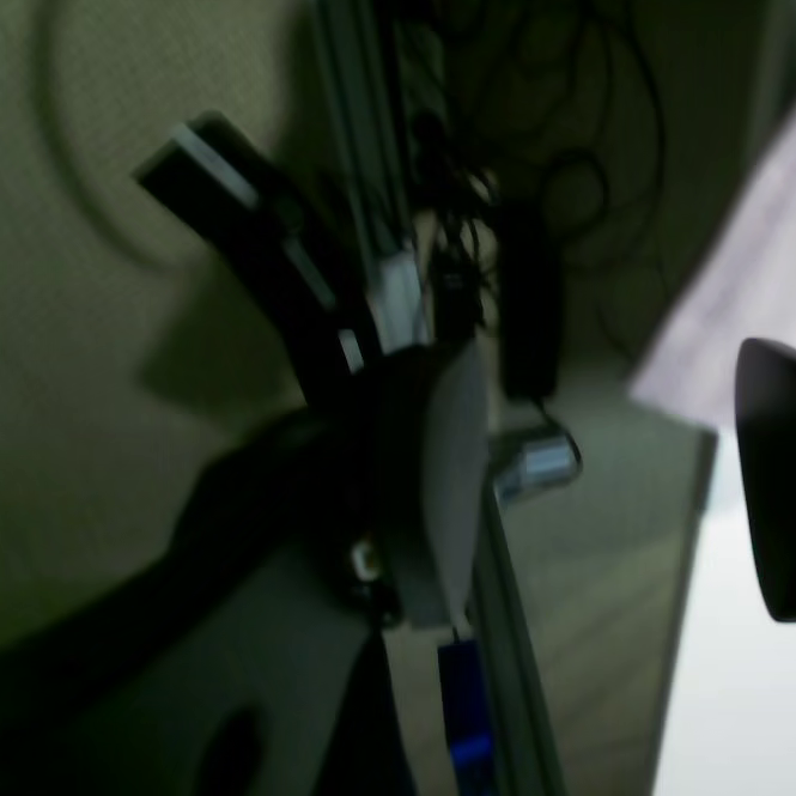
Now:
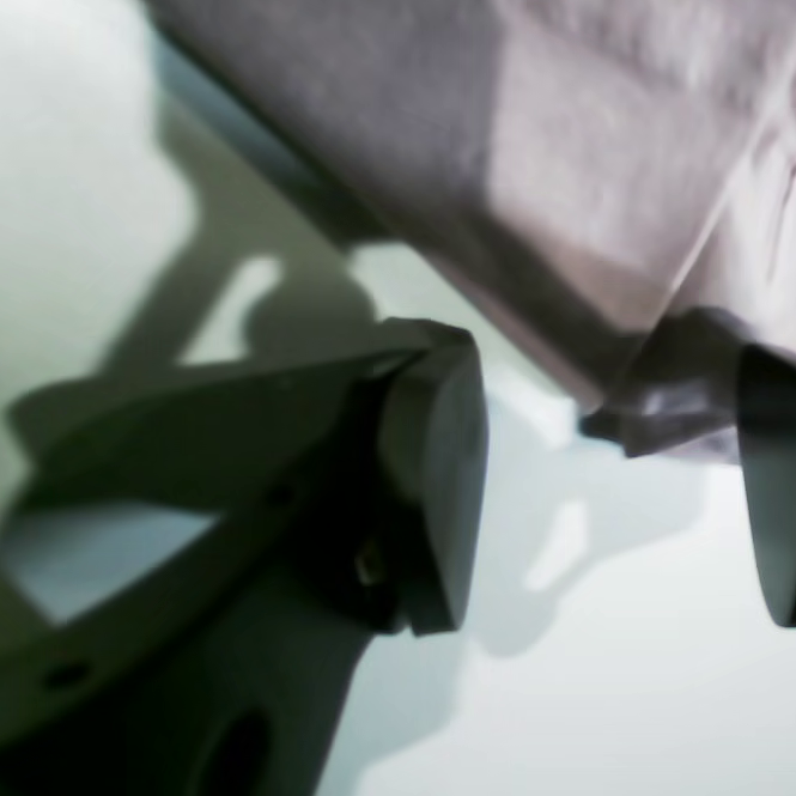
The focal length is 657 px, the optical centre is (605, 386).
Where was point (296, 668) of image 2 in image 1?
on the gripper
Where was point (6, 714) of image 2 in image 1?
on the gripper
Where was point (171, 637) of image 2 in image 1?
on the gripper
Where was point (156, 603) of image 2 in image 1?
on the gripper
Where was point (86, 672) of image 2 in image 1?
on the gripper
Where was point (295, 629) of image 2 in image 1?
on the gripper
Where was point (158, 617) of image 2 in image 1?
on the gripper
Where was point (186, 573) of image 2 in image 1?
on the gripper
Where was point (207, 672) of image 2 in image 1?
on the gripper
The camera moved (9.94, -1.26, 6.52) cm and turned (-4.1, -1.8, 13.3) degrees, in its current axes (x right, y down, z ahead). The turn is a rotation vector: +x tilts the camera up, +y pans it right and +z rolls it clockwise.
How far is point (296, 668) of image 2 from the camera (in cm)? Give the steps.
Same point in image 1: it moves with the camera, so can't triangulate
Depth by eye ~ 7.1 cm
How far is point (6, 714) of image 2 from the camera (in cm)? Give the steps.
Same point in image 1: it moves with the camera, so can't triangulate
Depth by eye ~ 4.5 cm
